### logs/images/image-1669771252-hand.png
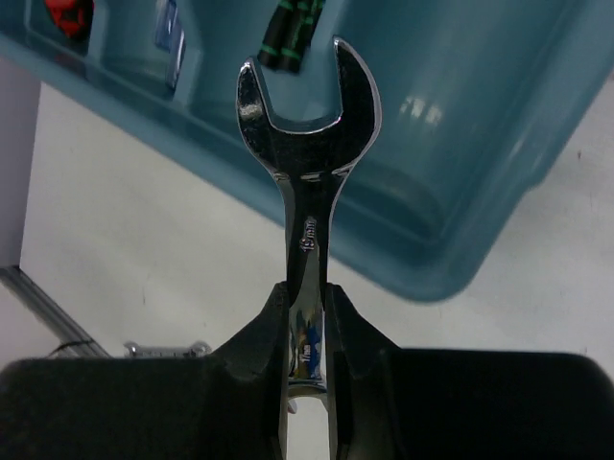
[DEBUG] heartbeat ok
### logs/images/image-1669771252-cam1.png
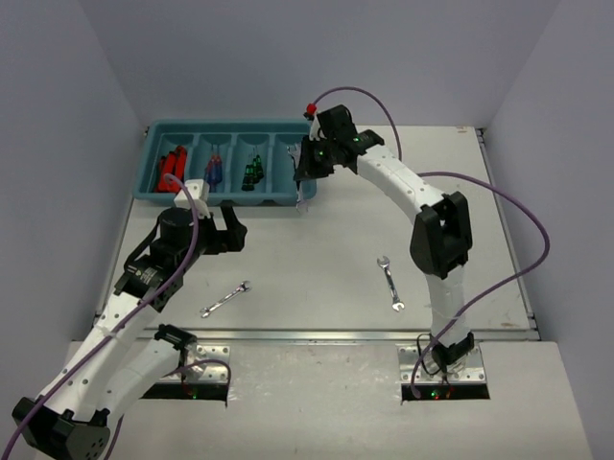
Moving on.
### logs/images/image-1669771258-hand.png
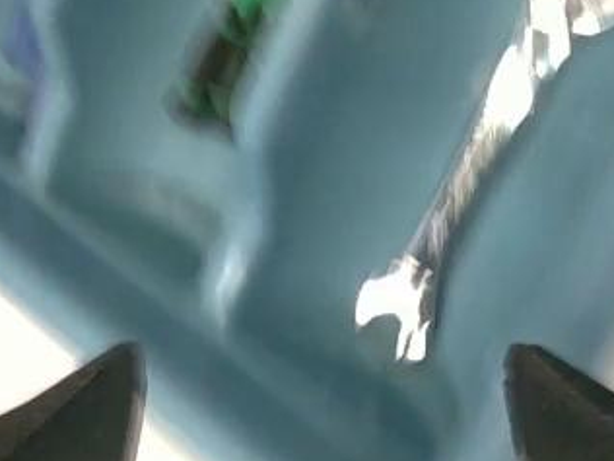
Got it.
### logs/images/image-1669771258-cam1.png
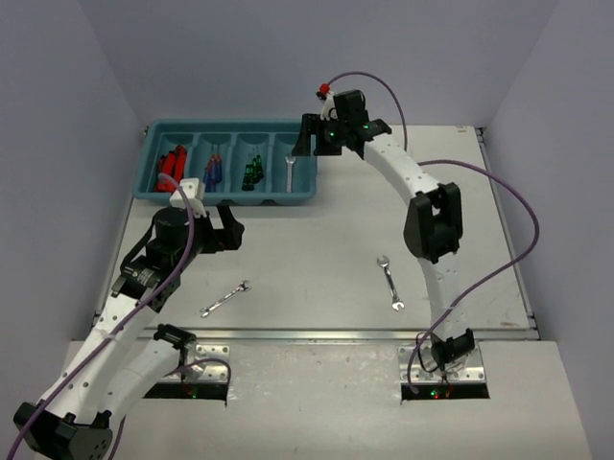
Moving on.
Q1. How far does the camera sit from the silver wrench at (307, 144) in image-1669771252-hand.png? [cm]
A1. About 10.1 centimeters

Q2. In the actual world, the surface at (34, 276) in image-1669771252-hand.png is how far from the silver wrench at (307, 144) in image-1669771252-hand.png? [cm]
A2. About 62.8 centimeters

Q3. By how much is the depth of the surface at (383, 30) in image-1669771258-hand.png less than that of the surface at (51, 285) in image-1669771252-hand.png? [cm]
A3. 25.9 centimeters

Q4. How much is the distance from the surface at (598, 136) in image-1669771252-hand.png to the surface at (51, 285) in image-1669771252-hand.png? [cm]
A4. About 65.2 centimeters

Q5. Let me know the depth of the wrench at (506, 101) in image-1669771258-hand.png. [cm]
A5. About 28.5 centimeters

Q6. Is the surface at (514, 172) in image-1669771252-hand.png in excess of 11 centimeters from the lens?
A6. Yes

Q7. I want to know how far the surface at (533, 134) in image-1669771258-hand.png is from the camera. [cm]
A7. About 27.9 centimeters

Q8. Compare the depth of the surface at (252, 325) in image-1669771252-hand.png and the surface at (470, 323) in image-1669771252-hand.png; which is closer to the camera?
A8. The surface at (252, 325) in image-1669771252-hand.png

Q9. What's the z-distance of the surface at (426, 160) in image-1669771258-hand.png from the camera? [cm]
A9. About 30.0 centimeters

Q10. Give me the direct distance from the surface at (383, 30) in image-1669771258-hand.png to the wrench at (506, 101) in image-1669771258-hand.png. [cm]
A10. About 5.3 centimeters

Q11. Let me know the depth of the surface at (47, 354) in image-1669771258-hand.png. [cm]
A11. About 42.7 centimeters

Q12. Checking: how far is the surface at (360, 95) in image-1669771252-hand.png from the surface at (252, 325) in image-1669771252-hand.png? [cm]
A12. About 6.5 centimeters

